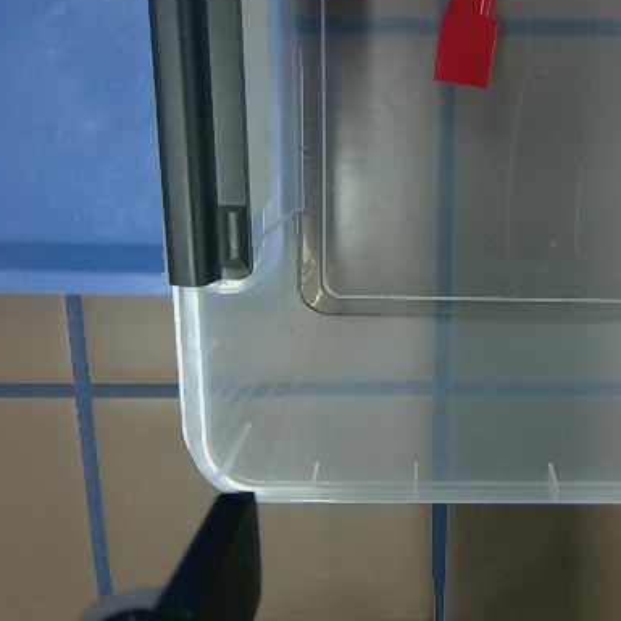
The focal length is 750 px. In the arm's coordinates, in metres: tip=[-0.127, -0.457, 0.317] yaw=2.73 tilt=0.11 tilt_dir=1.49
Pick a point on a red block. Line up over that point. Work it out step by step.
Red block: pixel (468, 39)
Going straight down, the gripper lands at: (428, 220)
Offset right in the picture ≈ 0.023 m
Offset up in the picture ≈ 0.109 m
Picture right, in the arm's axes = (cos(yaw), sin(yaw)) = (cos(2.73), sin(2.73)) = (-0.916, 0.400)
Picture up, in the arm's axes = (-sin(yaw), cos(yaw)) = (-0.400, -0.916)
Move = offset right * picture right + offset up * picture up = 0.023 * (-0.916, 0.400) + 0.109 * (-0.400, -0.916) = (-0.065, -0.091) m
Goal = tip + move = (-0.127, -0.457) + (-0.065, -0.091) = (-0.192, -0.548) m
Distance to move = sqrt((-0.065)^2 + (-0.091)^2) = 0.112 m
Lined up already (within 0.02 m)? 0.112 >= 0.02, so no
